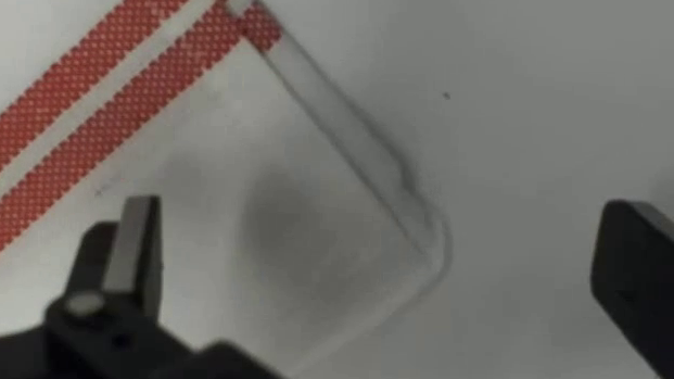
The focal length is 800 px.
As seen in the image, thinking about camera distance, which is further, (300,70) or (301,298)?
(301,298)

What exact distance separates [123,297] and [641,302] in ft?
0.31

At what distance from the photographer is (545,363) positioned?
217mm

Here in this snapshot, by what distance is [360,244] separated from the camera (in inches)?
7.88

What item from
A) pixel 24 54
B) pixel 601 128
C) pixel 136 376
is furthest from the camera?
pixel 601 128

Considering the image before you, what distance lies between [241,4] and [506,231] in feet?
0.28

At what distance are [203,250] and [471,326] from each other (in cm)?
7.1

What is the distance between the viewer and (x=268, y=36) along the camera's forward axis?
0.18 metres

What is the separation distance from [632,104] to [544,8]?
0.03 meters

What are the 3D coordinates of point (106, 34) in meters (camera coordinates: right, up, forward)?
(-0.052, 0.035, 0.175)

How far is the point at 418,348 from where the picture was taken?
0.21 m

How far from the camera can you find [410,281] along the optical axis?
0.673 feet

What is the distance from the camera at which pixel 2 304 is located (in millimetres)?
197

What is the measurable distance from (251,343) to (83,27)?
9.1 centimetres

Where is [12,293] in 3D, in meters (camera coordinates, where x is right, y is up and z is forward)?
(-0.083, -0.027, 0.196)

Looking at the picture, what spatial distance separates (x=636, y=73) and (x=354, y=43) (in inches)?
2.55

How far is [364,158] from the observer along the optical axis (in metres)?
0.19

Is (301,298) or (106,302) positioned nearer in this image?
(106,302)

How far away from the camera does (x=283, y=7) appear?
0.584ft

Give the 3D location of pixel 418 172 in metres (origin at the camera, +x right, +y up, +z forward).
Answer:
(0.019, 0.004, 0.195)

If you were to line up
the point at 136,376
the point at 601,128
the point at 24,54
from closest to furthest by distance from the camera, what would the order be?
1. the point at 136,376
2. the point at 24,54
3. the point at 601,128

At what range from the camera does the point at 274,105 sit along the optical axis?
0.606 feet

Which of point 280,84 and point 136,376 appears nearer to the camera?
point 136,376
